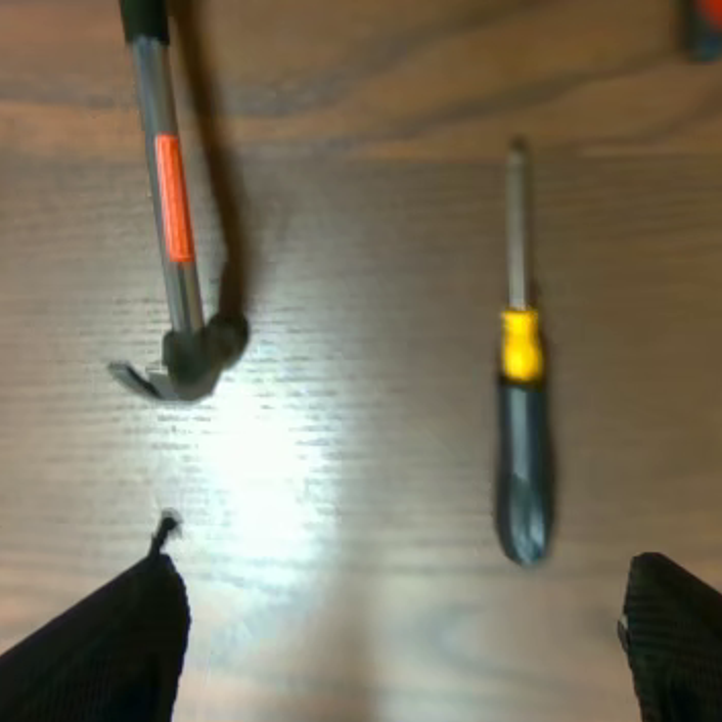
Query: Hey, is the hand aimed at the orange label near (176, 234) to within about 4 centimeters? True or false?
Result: false
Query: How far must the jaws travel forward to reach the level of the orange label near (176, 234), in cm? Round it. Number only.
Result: 12
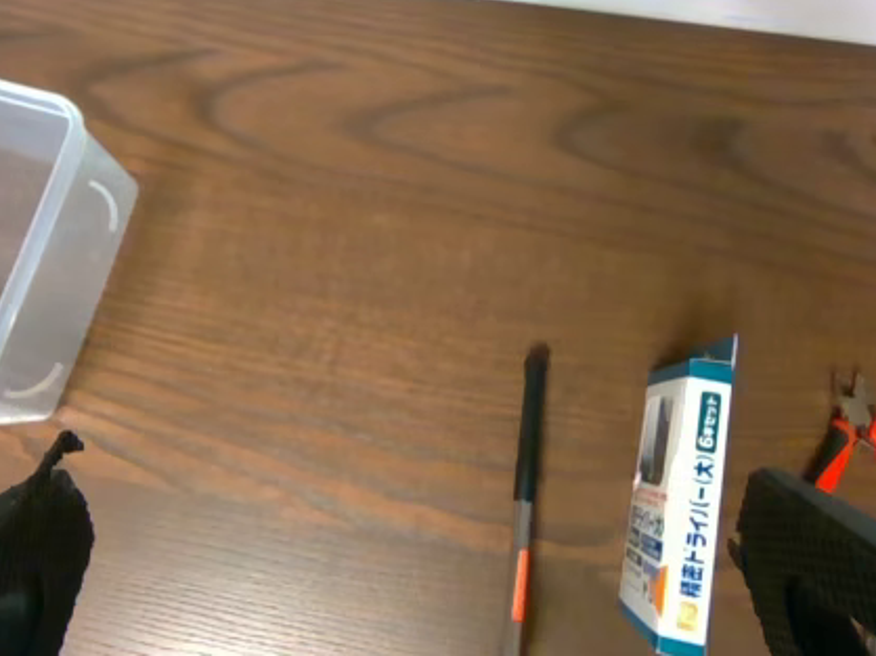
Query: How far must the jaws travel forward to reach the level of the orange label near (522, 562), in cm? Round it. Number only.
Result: 20
